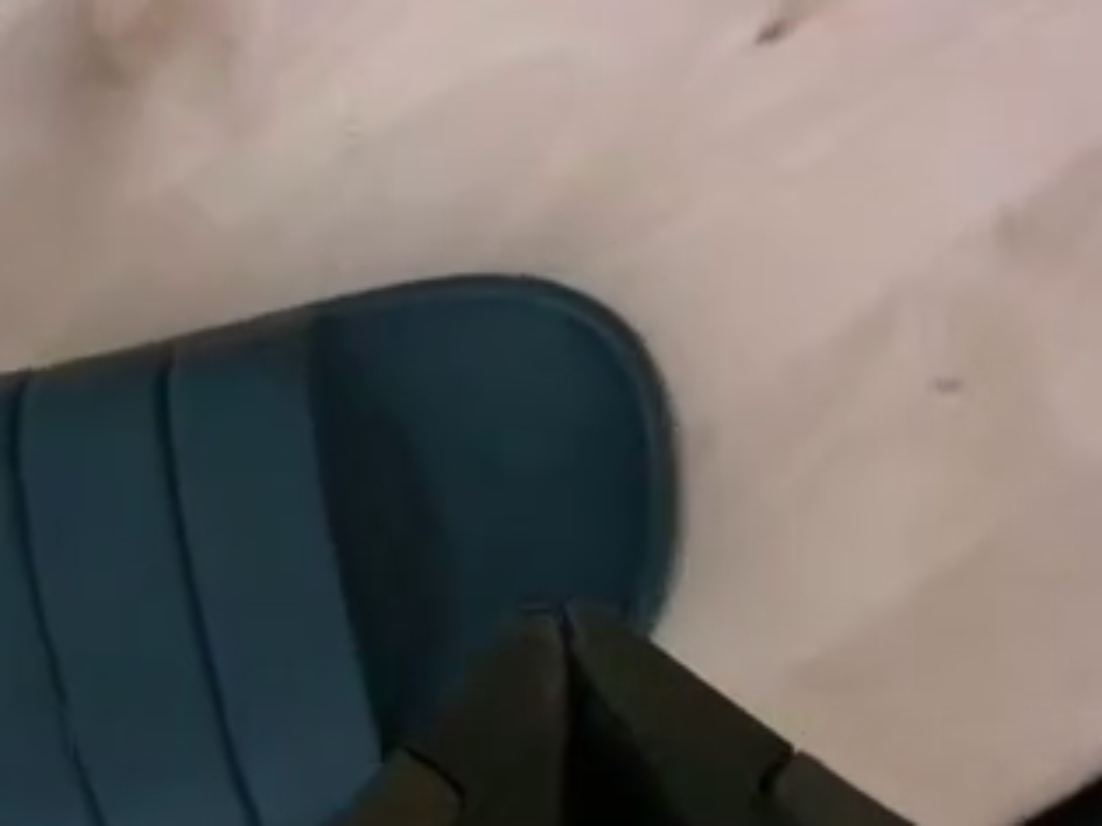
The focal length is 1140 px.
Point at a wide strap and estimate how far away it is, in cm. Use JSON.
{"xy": [124, 631], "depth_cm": 16.8}
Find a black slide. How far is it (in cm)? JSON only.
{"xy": [47, 638], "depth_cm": 16.8}
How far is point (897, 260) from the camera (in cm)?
20.5
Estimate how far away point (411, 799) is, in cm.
6.6
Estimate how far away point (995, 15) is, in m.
0.197
